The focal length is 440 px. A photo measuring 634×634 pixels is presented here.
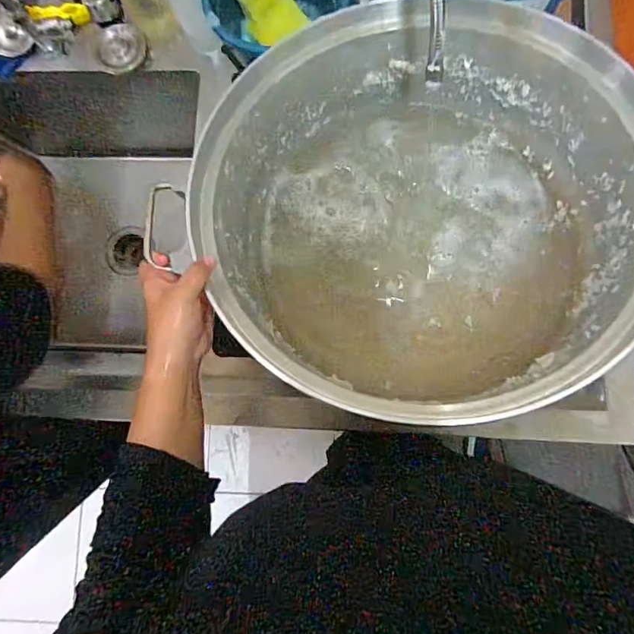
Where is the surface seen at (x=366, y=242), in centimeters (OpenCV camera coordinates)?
(7.0, -10.6, 60.4)

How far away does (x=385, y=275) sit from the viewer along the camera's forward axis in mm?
605

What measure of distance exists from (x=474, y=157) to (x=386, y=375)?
1.074ft

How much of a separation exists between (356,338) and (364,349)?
0.75 inches

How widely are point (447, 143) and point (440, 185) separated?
0.07m

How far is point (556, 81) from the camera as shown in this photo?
0.47 meters

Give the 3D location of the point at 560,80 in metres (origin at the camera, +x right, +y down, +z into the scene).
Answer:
(0.276, -0.268, 0.470)

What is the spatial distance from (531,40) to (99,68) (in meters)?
0.64

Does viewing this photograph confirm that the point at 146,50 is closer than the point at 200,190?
No

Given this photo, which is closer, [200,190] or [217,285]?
[217,285]

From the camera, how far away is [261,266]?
59.8cm

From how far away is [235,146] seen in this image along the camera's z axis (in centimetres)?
50.0

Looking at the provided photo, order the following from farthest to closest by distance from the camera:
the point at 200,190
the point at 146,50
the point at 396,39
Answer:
the point at 146,50 → the point at 396,39 → the point at 200,190

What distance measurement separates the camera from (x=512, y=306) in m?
0.58

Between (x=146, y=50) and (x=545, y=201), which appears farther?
(x=146, y=50)

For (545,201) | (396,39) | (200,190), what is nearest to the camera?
(200,190)

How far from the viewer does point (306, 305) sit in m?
0.60

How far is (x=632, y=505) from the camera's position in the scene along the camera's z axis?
2.443ft

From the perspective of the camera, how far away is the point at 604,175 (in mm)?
473

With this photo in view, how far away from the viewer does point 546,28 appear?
441 millimetres

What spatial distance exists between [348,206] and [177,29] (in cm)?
38.0

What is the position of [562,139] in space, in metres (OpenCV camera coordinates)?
(0.302, -0.219, 0.515)

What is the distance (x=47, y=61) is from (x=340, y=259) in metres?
0.59
